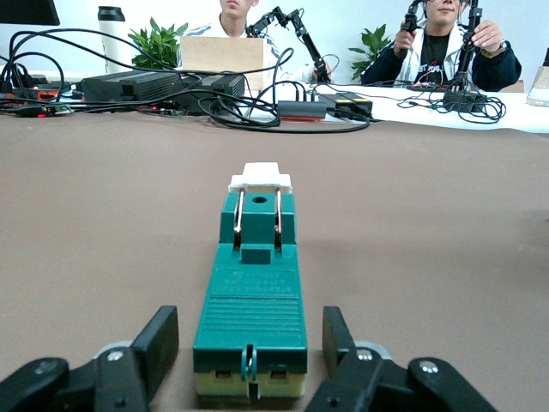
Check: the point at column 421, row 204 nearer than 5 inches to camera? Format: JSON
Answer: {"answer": false}
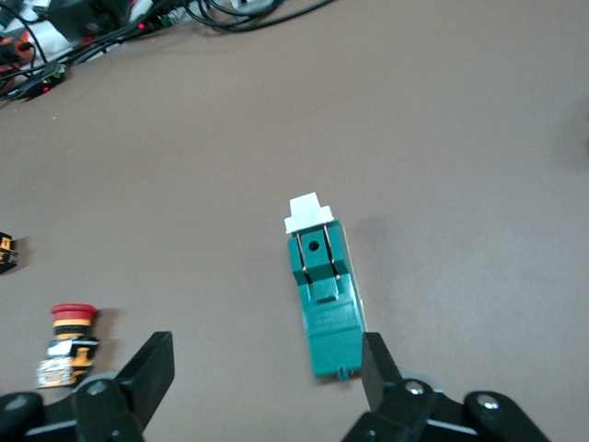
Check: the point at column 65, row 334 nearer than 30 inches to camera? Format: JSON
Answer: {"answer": true}
